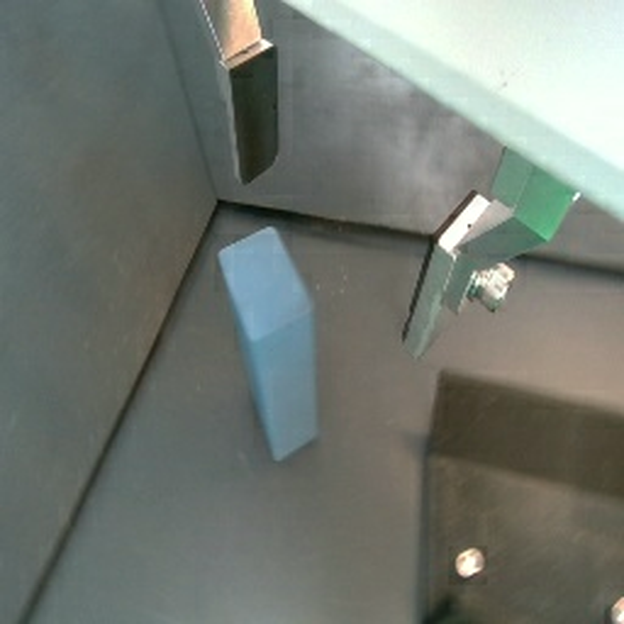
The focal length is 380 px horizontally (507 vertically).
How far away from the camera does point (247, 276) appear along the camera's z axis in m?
0.189

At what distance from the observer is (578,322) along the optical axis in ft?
0.944

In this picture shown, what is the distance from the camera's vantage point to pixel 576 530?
213 millimetres

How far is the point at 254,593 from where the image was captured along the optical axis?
0.697 feet

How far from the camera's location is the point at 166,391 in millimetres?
277

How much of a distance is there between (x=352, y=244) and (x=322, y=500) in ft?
0.563

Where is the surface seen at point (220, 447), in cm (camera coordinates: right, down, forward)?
(-5.6, 6.7, 25.5)

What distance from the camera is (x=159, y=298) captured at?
0.986 feet

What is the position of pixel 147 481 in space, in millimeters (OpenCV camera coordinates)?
(-102, 81, 246)

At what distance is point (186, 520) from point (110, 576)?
0.153 ft

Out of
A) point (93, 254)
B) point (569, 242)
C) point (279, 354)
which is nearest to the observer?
point (279, 354)

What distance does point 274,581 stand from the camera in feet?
0.705

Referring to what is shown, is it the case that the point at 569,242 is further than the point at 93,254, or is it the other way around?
the point at 569,242

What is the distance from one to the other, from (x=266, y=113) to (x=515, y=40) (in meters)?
0.102

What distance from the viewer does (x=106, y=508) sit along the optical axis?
0.239 m

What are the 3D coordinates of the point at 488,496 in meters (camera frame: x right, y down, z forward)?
(0.109, 0.081, 0.224)

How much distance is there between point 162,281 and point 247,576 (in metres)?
0.179

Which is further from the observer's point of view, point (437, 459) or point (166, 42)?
point (166, 42)

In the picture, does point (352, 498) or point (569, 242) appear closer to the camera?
point (352, 498)

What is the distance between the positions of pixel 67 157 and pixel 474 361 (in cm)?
31.3

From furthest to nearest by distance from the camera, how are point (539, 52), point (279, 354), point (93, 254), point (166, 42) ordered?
point (166, 42)
point (93, 254)
point (279, 354)
point (539, 52)

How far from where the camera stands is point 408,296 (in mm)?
309

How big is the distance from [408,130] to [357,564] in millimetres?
255
